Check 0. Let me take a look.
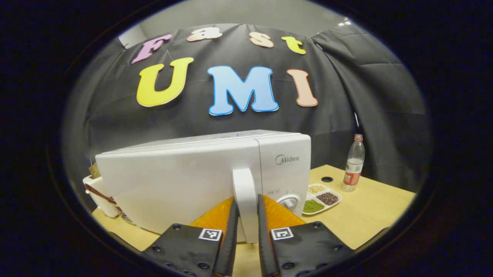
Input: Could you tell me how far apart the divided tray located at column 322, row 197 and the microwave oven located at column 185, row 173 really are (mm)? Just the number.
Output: 429
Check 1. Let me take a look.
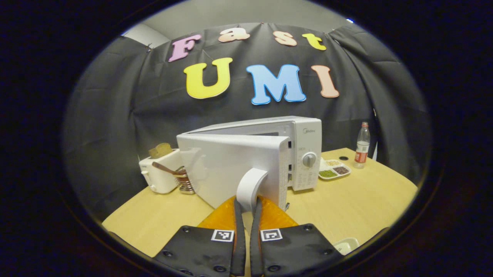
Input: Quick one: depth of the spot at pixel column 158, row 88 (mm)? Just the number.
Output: 687
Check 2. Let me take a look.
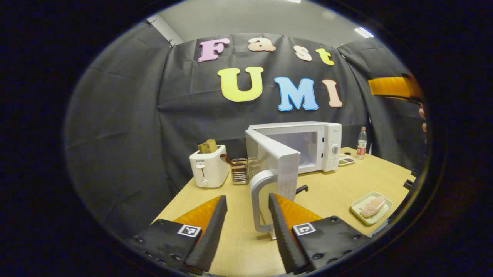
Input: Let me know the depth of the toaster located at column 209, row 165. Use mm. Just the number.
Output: 504
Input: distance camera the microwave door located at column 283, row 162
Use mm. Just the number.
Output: 154
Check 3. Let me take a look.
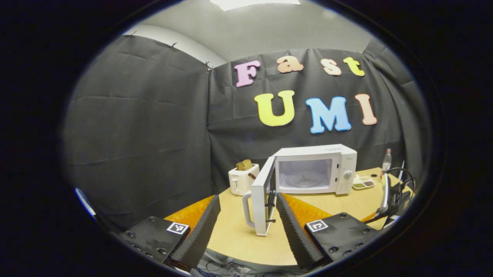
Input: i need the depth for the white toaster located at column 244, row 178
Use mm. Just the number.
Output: 688
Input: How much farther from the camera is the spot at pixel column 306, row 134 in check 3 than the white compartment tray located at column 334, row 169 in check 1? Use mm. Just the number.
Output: 476
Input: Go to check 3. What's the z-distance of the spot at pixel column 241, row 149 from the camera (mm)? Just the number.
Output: 1126
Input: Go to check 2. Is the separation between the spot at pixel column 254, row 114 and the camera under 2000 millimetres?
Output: Yes.
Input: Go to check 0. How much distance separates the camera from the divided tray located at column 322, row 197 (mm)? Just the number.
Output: 325
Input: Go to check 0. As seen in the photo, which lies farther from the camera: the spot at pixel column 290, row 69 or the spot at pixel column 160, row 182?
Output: spot at pixel column 290, row 69
